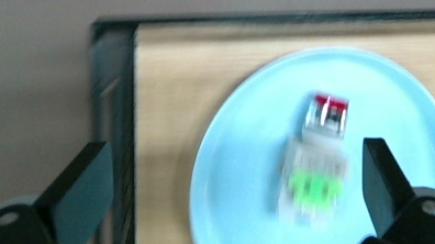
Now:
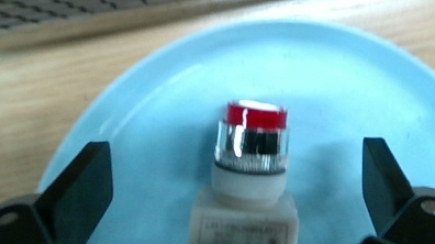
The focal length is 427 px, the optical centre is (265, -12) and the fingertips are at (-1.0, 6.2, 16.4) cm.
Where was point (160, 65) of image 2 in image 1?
[280, 66]
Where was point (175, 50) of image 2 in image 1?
[286, 62]
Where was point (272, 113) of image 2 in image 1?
[341, 105]
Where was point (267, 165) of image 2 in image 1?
[335, 132]
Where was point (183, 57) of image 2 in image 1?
[291, 65]
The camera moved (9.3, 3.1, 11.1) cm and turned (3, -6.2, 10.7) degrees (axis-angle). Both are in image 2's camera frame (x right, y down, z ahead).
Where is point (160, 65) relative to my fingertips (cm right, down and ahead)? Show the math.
Same point in image 1: (280, 66)
Lens distortion: small
Without the rotation = (280, 66) rotated by (-3, 6.2, -10.7) degrees = (344, 82)
Disparity in x = 344 − 160 = 184 px
Pixels from centre = 344 − 265 = 79 px
Depth = (focal length × move right − pixels from centre × move ahead) / disparity = (427 × 9.3 − 79 × 11.1) / 184 = (3971.1 − 876.9) / 184 = 3094.2 / 184 = 16.8 cm
Right of the camera = (x − centre x) × depth / focal length = (160 − 265) × 16.8 / 427 = -4.1 cm
Down from the camera = (y − centre y) × depth / focal length = (65 − (-12)) × 16.8 / 427 = 3.0 cm
From the fingertips = (right, down, depth) − fingertips = (-4.1, 3.0, 16.8) − (-1.0, 6.2, 16.4) = (-3.1, -3.2, 0.4) cm
Would the fingertips close on that exact spot? no
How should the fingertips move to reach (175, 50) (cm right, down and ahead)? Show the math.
Same point in image 1: (286, 62)
Lens distortion: small
Without the rotation = (286, 62) rotated by (-3, 6.2, -10.7) degrees = (349, 77)
Disparity in x = 349 − 175 = 174 px
Pixels from centre = 349 − 265 = 84 px
Depth = (focal length × move right − pixels from centre × move ahead) / disparity = (427 × 9.3 − 84 × 11.1) / 174 = (3971.1 − 932.4) / 174 = 3038.7 / 174 = 17.5 cm
Right of the camera = (x − centre x) × depth / focal length = (175 − 265) × 17.5 / 427 = -3.7 cm
Down from the camera = (y − centre y) × depth / focal length = (50 − (-12)) × 17.5 / 427 = 2.5 cm
From the fingertips = (right, down, depth) − fingertips = (-3.7, 2.5, 17.5) − (-1.0, 6.2, 16.4) = (-2.7, -3.7, 1.1) cm
Would the fingertips close on that exact spot? no
